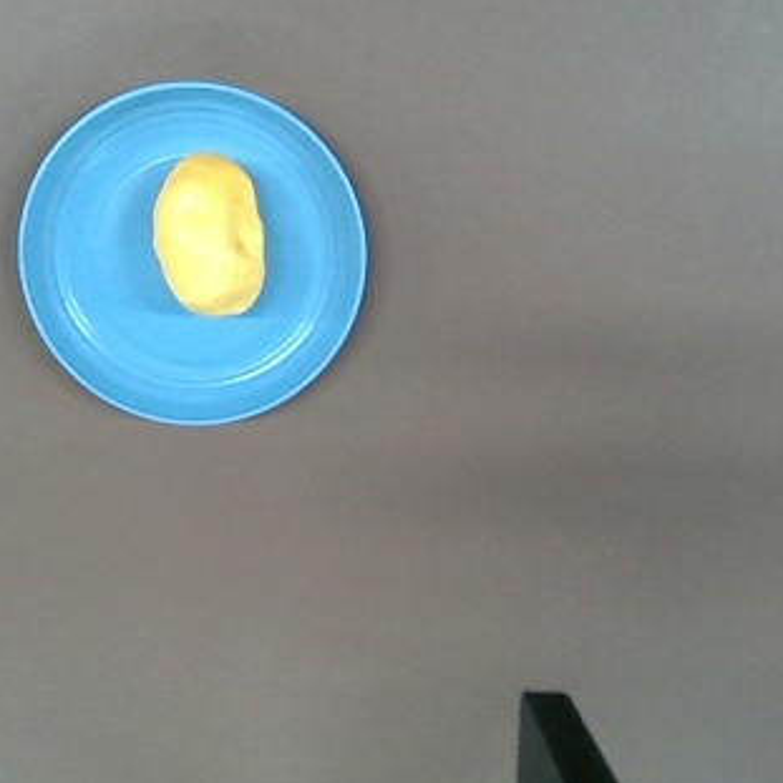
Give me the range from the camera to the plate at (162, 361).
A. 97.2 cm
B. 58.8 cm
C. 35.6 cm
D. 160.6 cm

B

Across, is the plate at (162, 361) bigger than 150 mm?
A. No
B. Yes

B

